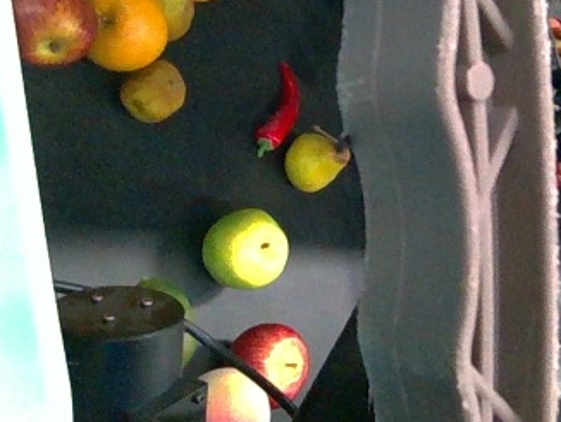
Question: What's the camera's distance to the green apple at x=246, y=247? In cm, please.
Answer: I'd estimate 59.7 centimeters.

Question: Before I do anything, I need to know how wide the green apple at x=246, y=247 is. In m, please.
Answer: About 0.079 meters.

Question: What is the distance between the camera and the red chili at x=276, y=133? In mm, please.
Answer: The camera is 736 millimeters from the red chili at x=276, y=133.

